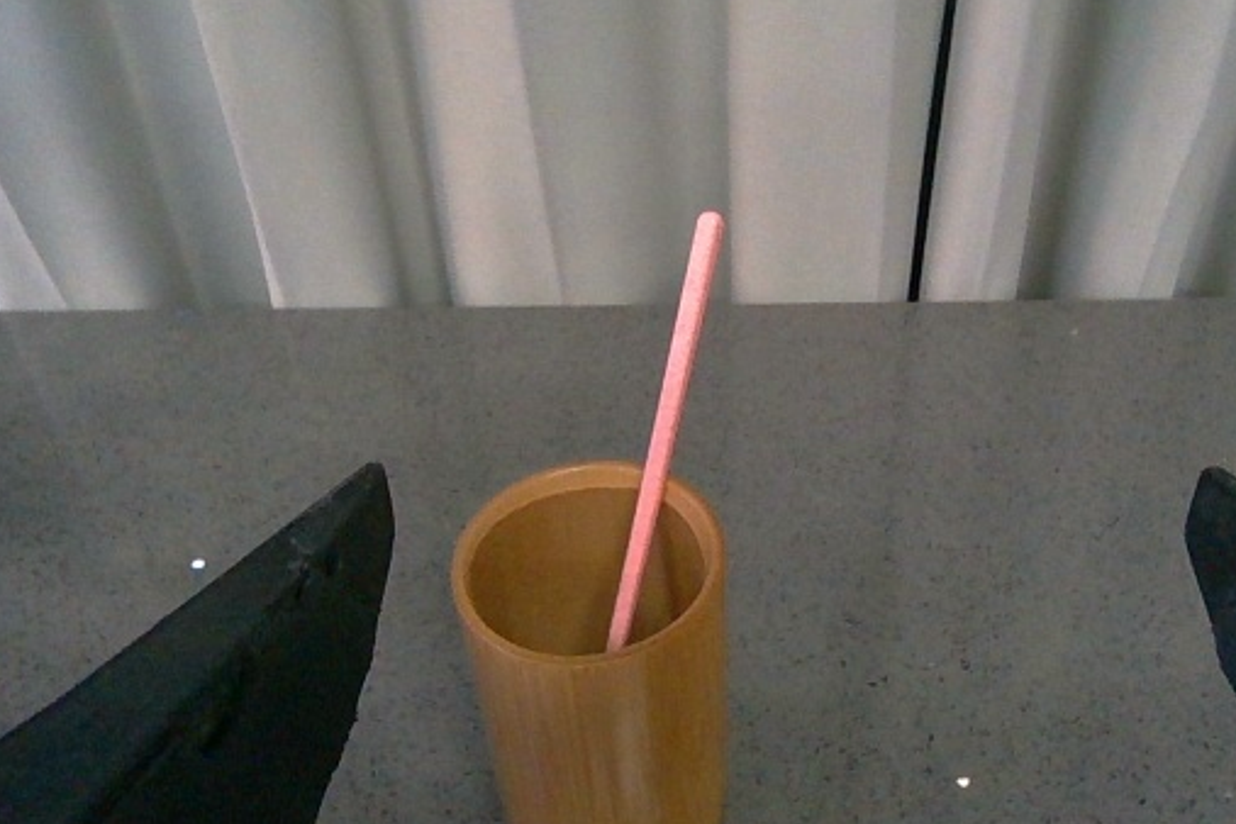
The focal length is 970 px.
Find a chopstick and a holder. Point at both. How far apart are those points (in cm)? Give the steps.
Chopstick: pixel (664, 408), depth ≈ 31.0 cm
Holder: pixel (593, 727), depth ≈ 27.4 cm
Offset in the image plane ≈ 8.8 cm
Depth offset = 31.0 - 27.4 = 3.6 cm
Straight-line distance = sqrt(offset in the image plane^2 + depth offset^2) = sqrt(8.8^2 + 3.6^2) = 9.5 cm
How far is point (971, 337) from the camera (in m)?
0.630
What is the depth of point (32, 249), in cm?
65.3
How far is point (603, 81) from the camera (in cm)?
59.2
